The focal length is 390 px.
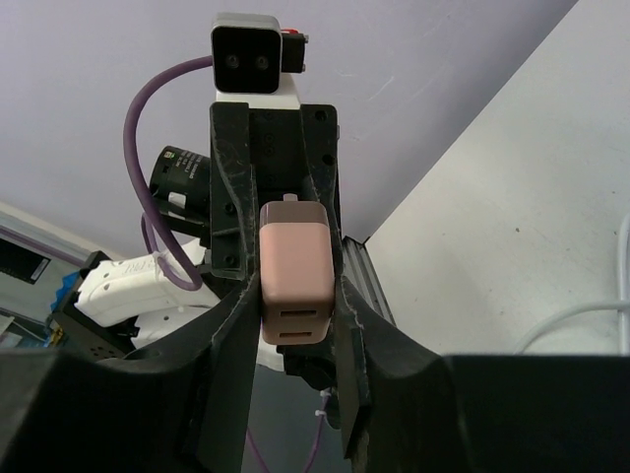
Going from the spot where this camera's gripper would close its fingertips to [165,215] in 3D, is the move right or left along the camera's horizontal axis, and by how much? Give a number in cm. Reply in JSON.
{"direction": "left", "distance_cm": 11.5}

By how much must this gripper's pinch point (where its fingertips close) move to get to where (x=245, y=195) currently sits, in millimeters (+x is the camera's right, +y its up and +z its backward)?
(-28, 40, -42)

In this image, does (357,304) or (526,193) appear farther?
(526,193)

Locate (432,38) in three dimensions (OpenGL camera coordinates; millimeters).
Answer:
(192, 332, -625)

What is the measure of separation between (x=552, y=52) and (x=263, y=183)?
1.877ft

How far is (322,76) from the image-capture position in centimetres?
64.0

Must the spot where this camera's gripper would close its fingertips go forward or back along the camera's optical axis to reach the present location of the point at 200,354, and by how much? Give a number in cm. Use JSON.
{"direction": "back", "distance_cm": 7.5}

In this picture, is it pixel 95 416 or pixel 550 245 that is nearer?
pixel 95 416

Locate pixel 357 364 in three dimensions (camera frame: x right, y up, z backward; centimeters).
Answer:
(0.8, -2.4, -7.5)

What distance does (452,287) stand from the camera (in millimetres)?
505

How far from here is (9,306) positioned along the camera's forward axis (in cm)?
295.3

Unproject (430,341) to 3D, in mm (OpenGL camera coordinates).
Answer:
(147, -127, -492)

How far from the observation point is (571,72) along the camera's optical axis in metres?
0.509

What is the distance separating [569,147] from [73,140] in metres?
0.729

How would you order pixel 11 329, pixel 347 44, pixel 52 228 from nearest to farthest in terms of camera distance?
1. pixel 347 44
2. pixel 52 228
3. pixel 11 329

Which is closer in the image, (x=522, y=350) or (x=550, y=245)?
(x=522, y=350)

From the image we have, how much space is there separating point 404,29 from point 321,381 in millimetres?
551

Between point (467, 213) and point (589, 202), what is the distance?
16.7 centimetres

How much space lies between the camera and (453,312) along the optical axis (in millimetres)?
482

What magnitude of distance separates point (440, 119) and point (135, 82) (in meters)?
0.520

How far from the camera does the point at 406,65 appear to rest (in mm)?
644

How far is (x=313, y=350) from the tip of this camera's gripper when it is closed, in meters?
0.343

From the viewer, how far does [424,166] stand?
0.746 m

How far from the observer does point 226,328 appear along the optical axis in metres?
0.092

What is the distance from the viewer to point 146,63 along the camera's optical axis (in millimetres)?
584

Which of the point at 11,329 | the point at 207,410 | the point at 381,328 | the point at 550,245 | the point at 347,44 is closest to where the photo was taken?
the point at 207,410

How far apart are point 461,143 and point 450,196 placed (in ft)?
0.361
